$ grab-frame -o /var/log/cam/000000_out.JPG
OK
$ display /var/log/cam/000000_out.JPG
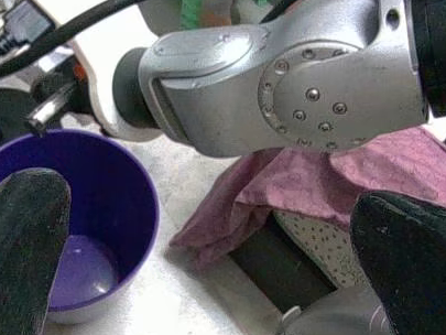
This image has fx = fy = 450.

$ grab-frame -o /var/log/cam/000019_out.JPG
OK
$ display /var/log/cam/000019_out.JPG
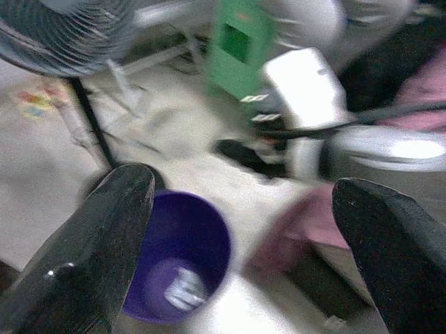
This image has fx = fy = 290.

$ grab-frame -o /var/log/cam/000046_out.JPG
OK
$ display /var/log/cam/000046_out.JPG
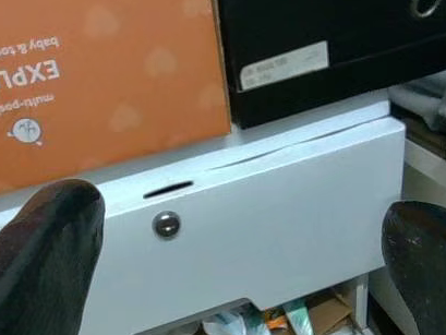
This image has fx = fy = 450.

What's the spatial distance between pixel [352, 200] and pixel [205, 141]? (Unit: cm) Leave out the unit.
13.4
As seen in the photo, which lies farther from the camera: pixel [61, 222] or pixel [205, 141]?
pixel [205, 141]
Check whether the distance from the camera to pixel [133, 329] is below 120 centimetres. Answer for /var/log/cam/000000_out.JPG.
Yes
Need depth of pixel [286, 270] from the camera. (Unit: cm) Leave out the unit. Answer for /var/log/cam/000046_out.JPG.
38.1
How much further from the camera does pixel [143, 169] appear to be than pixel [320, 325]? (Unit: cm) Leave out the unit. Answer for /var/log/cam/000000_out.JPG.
20.7
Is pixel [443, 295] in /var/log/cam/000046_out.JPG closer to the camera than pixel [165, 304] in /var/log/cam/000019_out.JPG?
Yes
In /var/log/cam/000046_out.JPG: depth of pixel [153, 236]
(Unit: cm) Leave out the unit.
32.7
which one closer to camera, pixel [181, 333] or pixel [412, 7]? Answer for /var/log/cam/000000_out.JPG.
pixel [412, 7]
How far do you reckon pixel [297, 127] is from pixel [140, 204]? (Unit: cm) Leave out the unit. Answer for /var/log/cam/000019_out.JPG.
15.8
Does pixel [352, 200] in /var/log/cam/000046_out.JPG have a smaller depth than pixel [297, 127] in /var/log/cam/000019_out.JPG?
No
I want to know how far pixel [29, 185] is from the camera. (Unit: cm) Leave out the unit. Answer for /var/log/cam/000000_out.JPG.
8.3
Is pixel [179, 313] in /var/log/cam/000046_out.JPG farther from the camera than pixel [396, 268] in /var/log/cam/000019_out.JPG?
Yes
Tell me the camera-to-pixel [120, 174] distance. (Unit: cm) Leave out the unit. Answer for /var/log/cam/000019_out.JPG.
8.4
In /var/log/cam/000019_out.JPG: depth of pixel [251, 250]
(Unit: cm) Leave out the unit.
88.3
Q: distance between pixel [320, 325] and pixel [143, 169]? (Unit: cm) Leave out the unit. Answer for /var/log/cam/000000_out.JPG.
33.8
